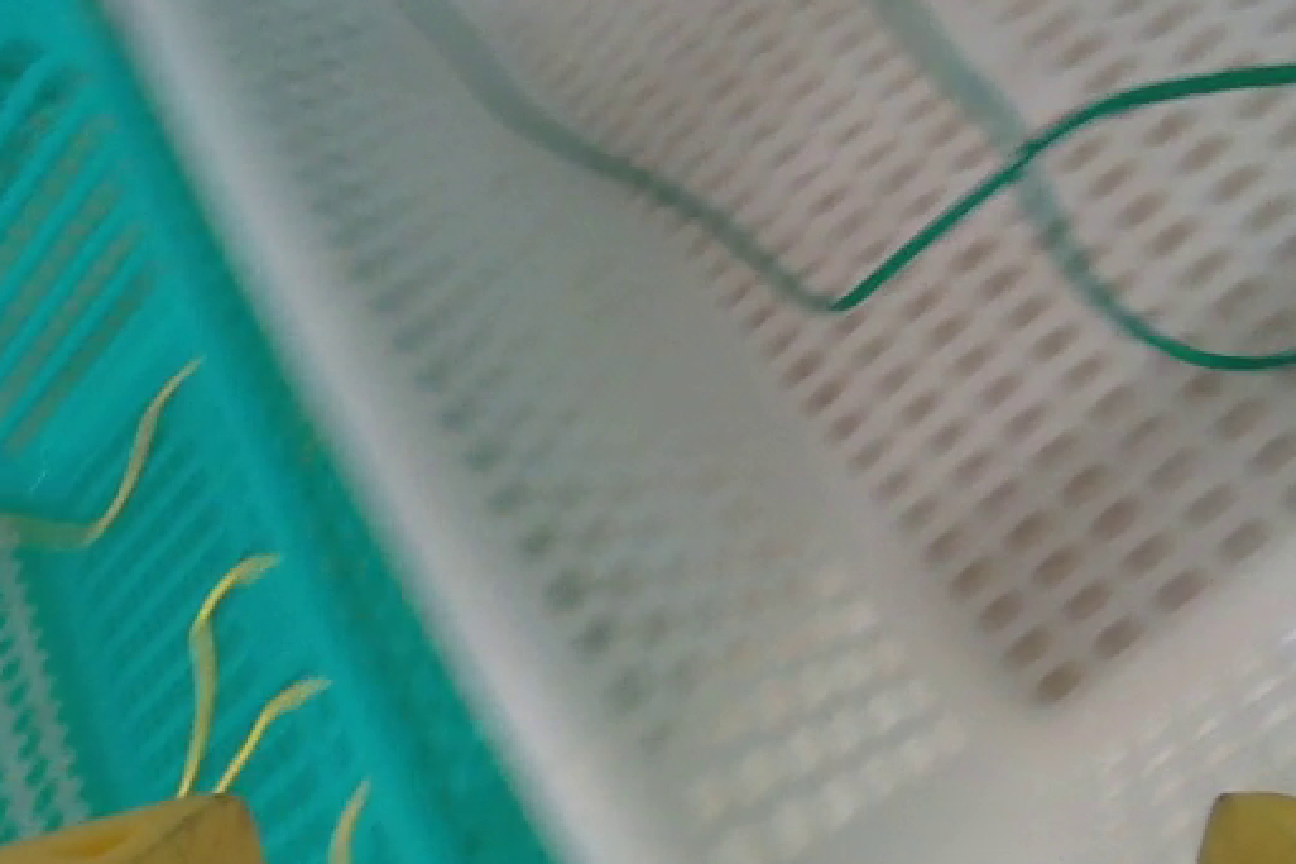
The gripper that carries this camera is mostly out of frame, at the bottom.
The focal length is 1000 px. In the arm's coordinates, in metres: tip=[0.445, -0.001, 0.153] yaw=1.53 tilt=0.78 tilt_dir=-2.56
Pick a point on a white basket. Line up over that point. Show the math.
White basket: at (953, 716)
Spot straight below the gripper: (1055, 716)
Gap right in the image ≈ -0.016 m
Gap up in the image ≈ 0.001 m
Image right, in the arm's axes = (cos(yaw), sin(yaw)) = (cos(1.53), sin(1.53)) = (0.041, 0.999)
Image up, in the arm's axes = (-sin(yaw), cos(yaw)) = (-0.999, 0.041)
Move = gap right × image right + gap up × image up = -0.016 × (0.041, 0.999) + 0.001 × (-0.999, 0.041) = (-0.002, -0.016) m
New position = tip + move = (0.445, -0.001) + (-0.002, -0.016) = (0.443, -0.017) m
Length of the move = √((-0.002)² + (-0.016)²) = 0.016 m
Lined up before the move (within 0.02 m)? 0.016 < 0.02, so yes
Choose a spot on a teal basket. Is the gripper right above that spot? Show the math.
Teal basket: at (77, 281)
Spot straight below the gripper: (1055, 716)
Gap right in the image ≈ -0.321 m
Gap up in the image ≈ 0.144 m
Image right, in the arm's axes = (cos(yaw), sin(yaw)) = (cos(1.53), sin(1.53)) = (0.041, 0.999)
Image up, in the arm's axes = (-sin(yaw), cos(yaw)) = (-0.999, 0.041)
Move = gap right × image right + gap up × image up = -0.321 × (0.041, 0.999) + 0.144 × (-0.999, 0.041) = (-0.157, -0.315) m
New position = tip + move = (0.445, -0.001) + (-0.157, -0.315) = (0.288, -0.316) m
Length of the move = √((-0.157)² + (-0.315)²) = 0.352 m
Lined up (within 0.02 m)? 0.352 ≥ 0.02, so no
